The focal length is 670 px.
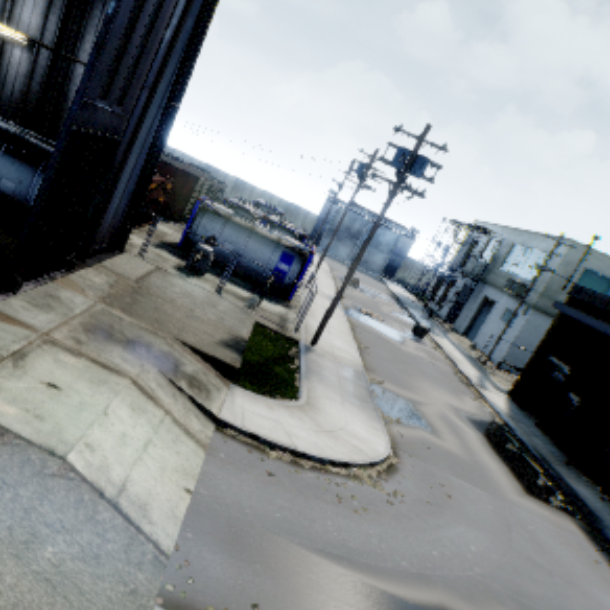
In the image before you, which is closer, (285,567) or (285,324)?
(285,567)

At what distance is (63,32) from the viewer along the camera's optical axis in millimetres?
22713

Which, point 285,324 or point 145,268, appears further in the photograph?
point 285,324

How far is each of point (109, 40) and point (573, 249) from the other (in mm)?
41276

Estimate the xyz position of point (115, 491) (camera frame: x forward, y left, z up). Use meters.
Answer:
(10.52, 3.13, -3.07)

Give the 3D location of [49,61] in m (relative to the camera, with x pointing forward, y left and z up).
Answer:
(23.67, 9.58, 9.09)

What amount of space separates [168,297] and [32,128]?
339 inches

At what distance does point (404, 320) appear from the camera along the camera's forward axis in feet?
179

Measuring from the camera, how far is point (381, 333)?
43.1 meters

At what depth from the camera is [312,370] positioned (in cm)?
2513

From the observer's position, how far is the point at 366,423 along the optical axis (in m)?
22.2

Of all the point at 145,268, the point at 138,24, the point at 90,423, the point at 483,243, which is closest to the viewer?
the point at 90,423

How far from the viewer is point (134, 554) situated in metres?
9.65

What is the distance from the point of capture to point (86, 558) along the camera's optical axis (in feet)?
28.0

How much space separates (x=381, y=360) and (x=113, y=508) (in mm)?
25350

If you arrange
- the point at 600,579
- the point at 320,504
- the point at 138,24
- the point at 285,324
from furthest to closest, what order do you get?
the point at 285,324
the point at 600,579
the point at 138,24
the point at 320,504

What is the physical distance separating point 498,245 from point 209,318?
43106mm

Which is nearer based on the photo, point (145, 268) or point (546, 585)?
point (546, 585)

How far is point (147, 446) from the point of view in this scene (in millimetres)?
12606

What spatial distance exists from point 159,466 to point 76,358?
11.0ft

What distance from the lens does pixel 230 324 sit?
2356 cm

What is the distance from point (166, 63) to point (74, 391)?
40.1ft

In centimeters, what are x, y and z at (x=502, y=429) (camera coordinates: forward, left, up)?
(3269, -855, -568)
